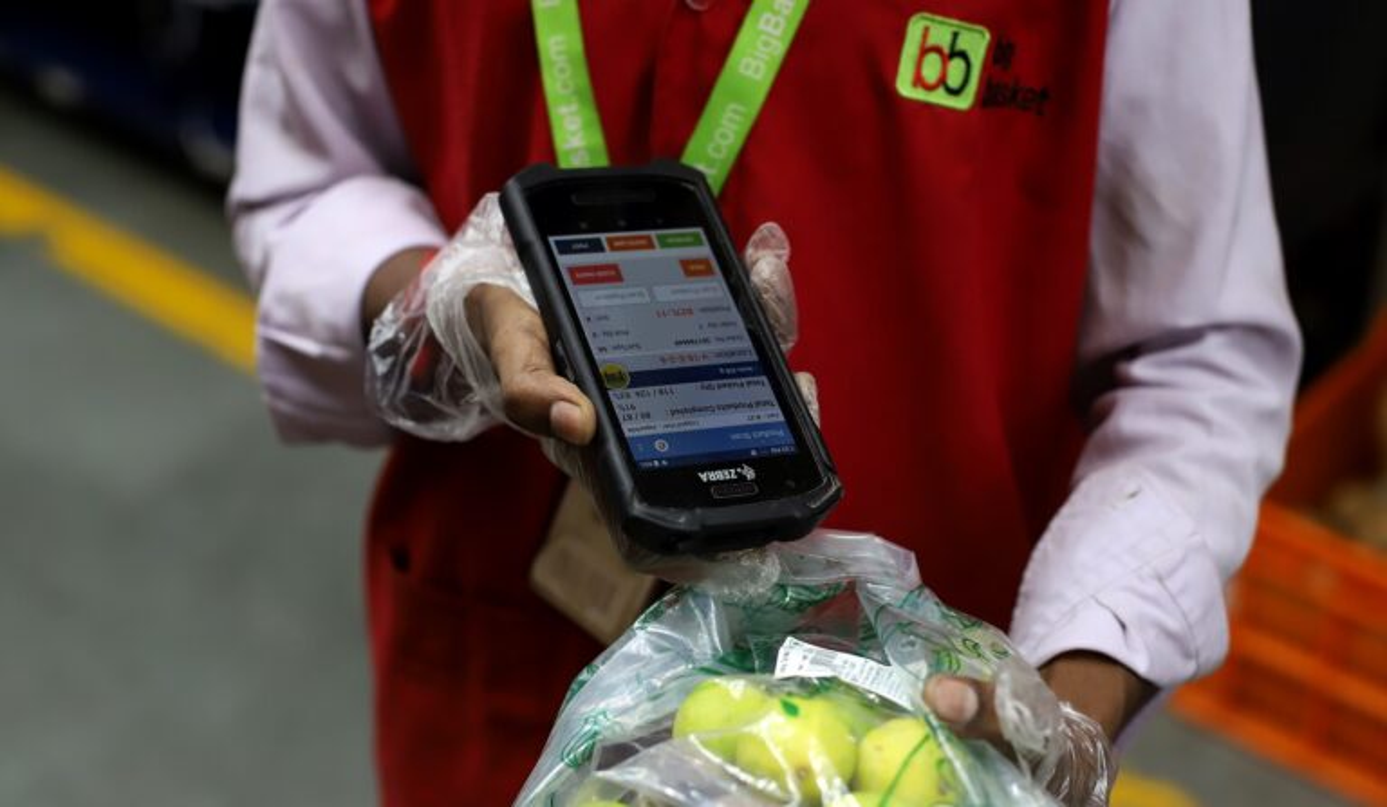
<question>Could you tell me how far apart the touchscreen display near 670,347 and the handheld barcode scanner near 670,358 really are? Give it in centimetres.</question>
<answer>0.6</answer>
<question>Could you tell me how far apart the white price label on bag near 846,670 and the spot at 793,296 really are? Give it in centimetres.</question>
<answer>19.7</answer>
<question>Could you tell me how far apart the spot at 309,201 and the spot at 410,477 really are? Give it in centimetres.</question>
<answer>13.7</answer>
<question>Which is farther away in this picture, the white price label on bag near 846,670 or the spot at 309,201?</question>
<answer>spot at 309,201</answer>
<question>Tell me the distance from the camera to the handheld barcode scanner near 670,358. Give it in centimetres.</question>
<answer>93.2</answer>
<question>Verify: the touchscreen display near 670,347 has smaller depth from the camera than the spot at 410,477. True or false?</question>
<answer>true</answer>
